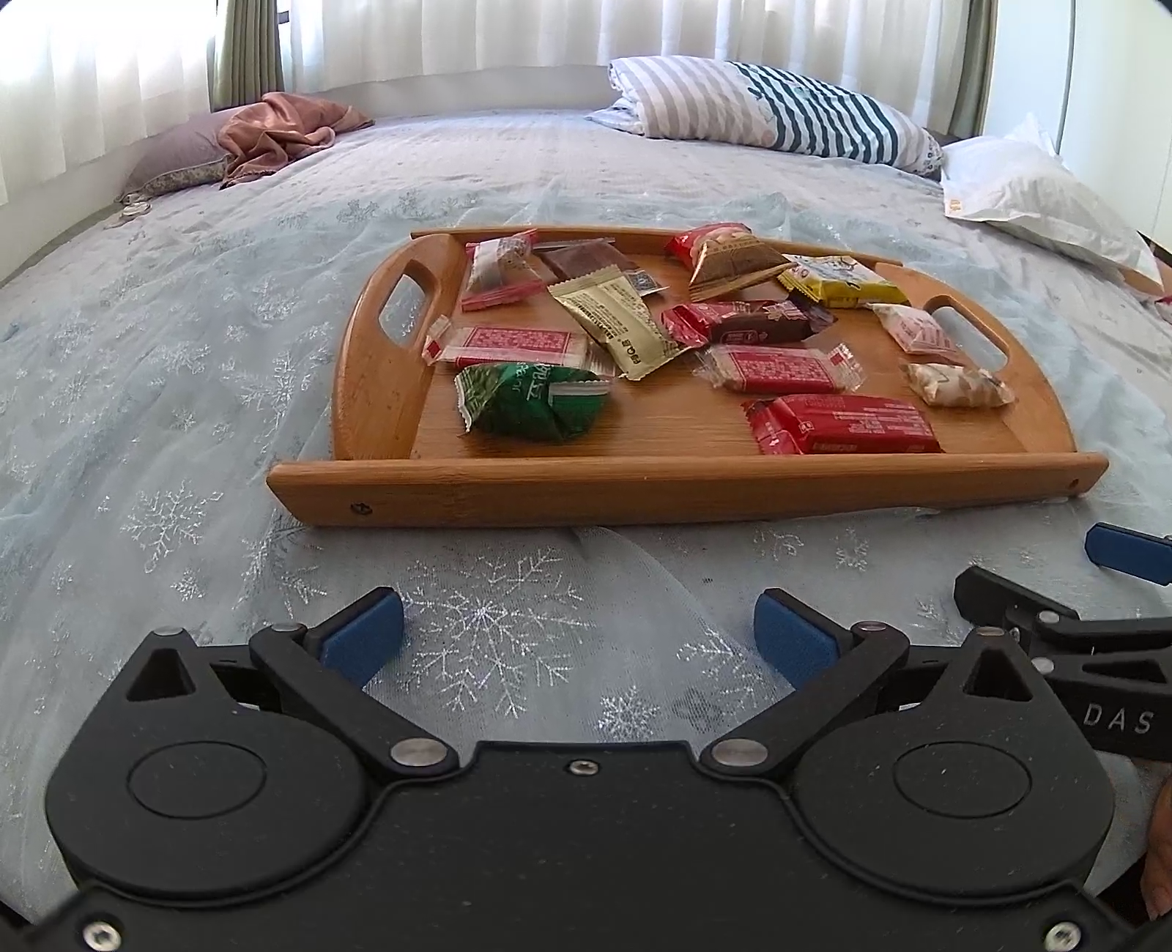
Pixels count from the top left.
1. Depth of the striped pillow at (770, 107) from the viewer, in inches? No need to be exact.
approximately 40 in
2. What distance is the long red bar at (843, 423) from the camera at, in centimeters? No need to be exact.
approximately 20 cm
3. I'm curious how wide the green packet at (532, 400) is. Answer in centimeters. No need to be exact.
approximately 3 cm
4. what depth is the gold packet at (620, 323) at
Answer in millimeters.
approximately 247 mm
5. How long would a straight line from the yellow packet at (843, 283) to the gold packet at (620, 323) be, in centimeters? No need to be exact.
approximately 17 cm
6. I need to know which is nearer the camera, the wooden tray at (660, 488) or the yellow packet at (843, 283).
the wooden tray
